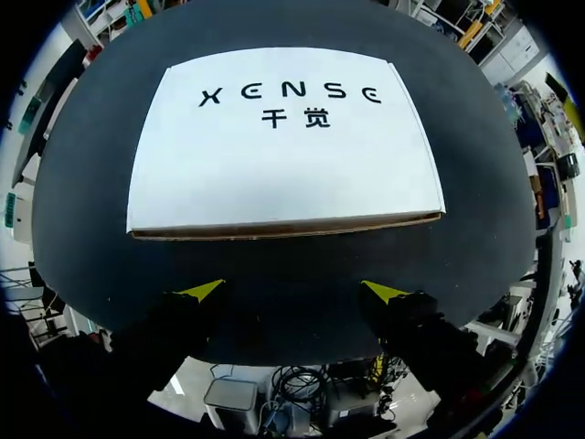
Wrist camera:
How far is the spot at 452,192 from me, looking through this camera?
approximately 5.6in
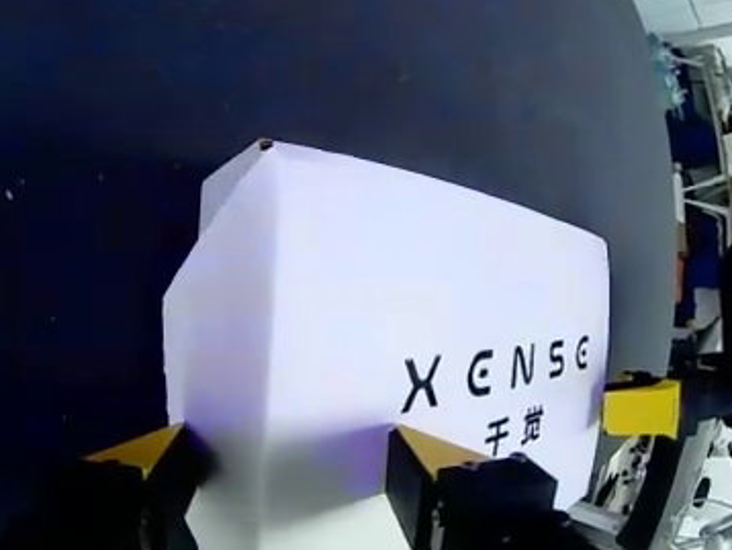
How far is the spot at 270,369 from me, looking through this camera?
approximately 3.7in
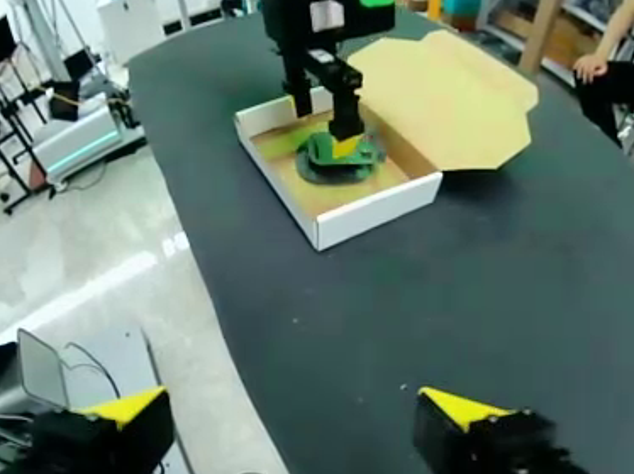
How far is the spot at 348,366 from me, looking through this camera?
approximately 10.4in
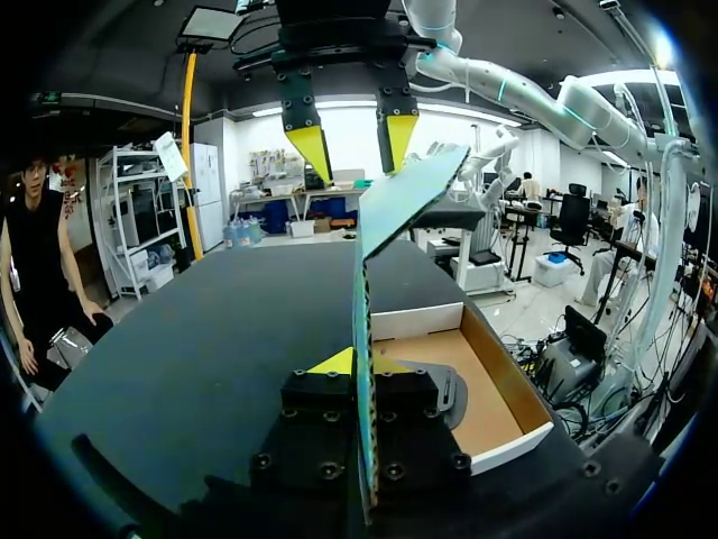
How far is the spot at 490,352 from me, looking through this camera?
approximately 8.2in
